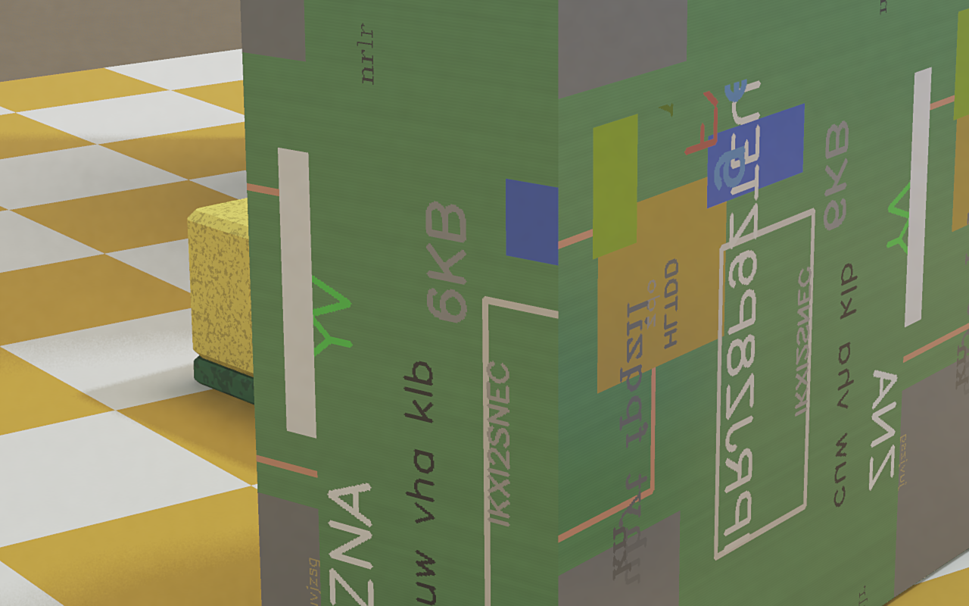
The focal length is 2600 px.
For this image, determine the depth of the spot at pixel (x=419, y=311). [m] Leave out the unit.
0.385
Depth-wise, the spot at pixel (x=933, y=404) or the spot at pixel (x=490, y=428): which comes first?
spot at pixel (x=490, y=428)
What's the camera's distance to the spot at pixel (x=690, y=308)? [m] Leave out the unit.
0.398
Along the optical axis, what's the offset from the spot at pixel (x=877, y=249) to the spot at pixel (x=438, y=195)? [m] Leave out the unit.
-0.067
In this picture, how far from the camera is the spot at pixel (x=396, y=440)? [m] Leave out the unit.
0.394
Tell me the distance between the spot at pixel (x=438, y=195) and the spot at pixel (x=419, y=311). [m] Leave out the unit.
0.019
